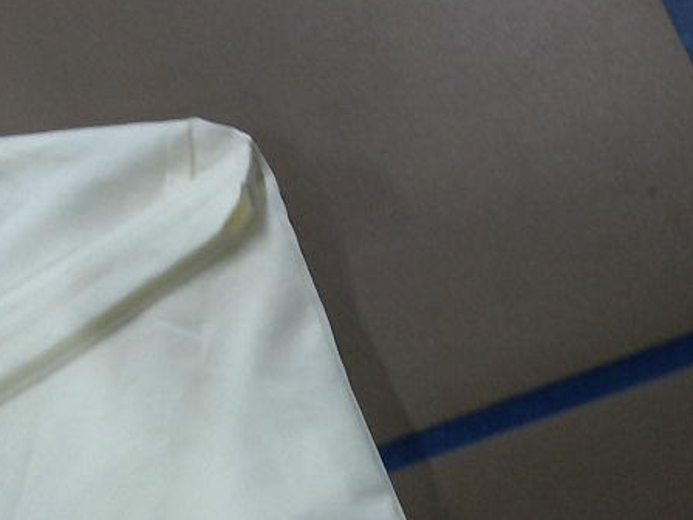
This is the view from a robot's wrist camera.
point column 307, row 115 camera range ... 0.267 m.
farthest of point column 642, row 361 and point column 149, row 461 ... Point column 149, row 461.
depth at point column 430, row 291 ... 0.246 m.
